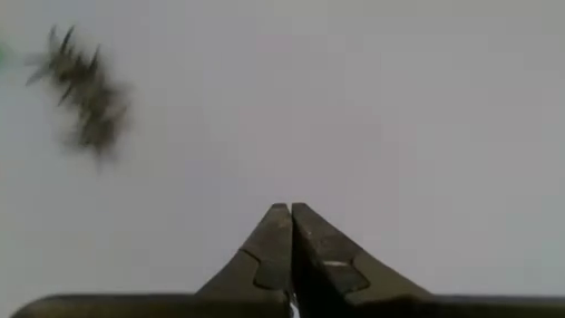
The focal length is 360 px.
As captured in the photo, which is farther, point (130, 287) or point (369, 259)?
point (130, 287)

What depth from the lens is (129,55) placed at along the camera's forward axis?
174 mm

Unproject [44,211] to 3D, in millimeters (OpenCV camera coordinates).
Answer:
(-117, 26, 167)

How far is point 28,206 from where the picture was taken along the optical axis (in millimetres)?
166

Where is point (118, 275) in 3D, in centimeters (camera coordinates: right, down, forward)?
(-8.3, 5.9, 17.6)

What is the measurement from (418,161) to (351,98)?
5.3cm

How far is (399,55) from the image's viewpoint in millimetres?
206

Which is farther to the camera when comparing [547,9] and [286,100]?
[547,9]

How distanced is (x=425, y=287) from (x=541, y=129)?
0.387 feet

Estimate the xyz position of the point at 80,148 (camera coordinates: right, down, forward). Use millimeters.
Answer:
(-99, -5, 170)

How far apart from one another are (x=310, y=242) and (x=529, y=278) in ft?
0.712

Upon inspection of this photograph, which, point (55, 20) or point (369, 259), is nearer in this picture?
point (369, 259)

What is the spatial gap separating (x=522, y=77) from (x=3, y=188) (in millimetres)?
289

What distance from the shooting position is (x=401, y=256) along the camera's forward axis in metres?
0.211

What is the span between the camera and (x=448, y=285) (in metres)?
0.219

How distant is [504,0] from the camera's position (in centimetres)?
22.0

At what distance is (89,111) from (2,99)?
40 millimetres

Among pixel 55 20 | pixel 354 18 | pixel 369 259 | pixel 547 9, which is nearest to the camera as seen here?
pixel 369 259

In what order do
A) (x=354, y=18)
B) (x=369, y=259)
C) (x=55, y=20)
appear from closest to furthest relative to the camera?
(x=369, y=259)
(x=55, y=20)
(x=354, y=18)

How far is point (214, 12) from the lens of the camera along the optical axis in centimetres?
18.3

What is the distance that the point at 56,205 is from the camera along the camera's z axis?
16.9cm

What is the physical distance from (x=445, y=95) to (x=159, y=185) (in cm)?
16.6

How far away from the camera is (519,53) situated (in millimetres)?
223
